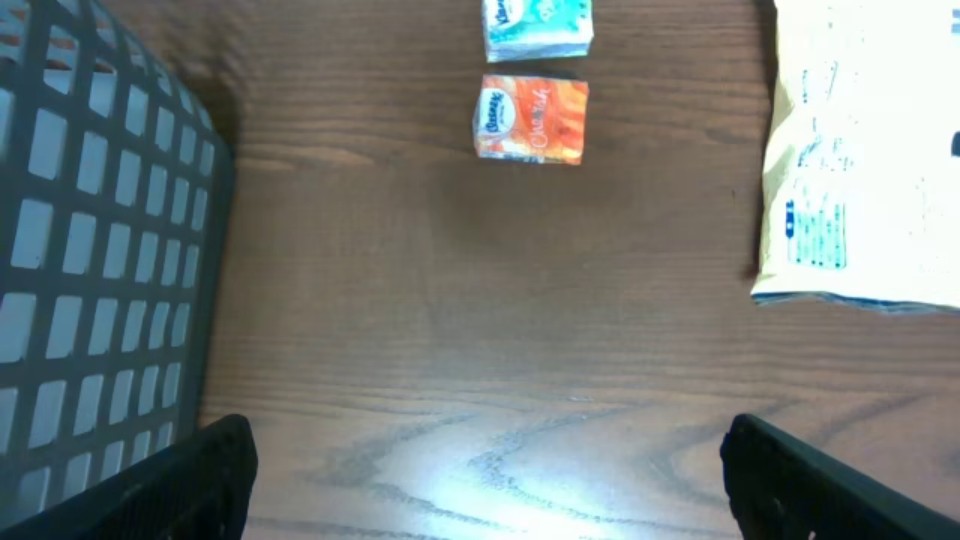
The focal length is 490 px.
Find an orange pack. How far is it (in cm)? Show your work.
Position in the image: (531, 107)
Edges: (474, 115), (584, 123)
Span in pixels = sqrt((584 - 474)^2 + (123 - 115)^2) = 110 px
Actual span: about 7.3 cm
Depth = focal length * actual span / span in pixels = 490 * 7.3 / 110 = 32.5 cm
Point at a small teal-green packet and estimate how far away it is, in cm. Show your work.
Position in the image: (534, 29)
Edges: (485, 31), (593, 31)
Span in pixels = 593 - 485 = 108 px
Actual span: about 7.4 cm
Depth = focal length * actual span / span in pixels = 490 * 7.4 / 108 = 33.6 cm
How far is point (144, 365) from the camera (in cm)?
26.3
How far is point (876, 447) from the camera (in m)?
0.318
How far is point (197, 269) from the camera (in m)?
0.309
